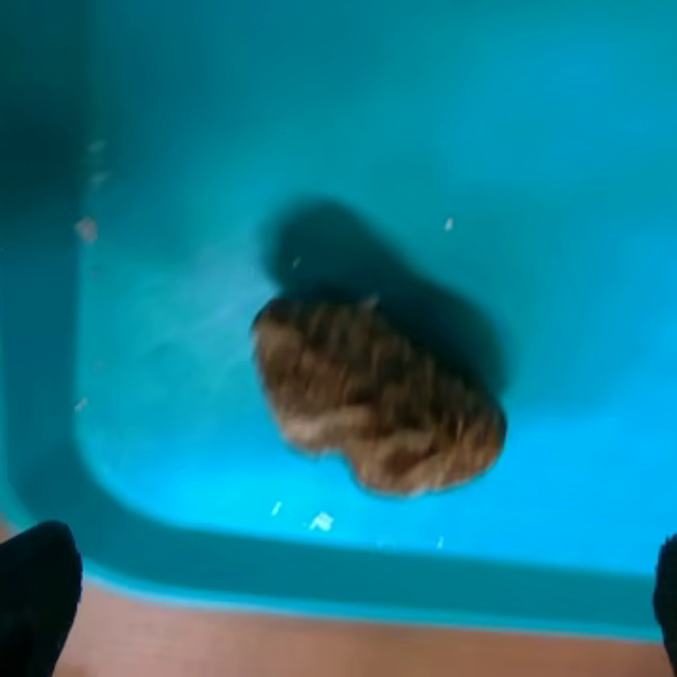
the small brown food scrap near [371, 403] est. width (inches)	1.1
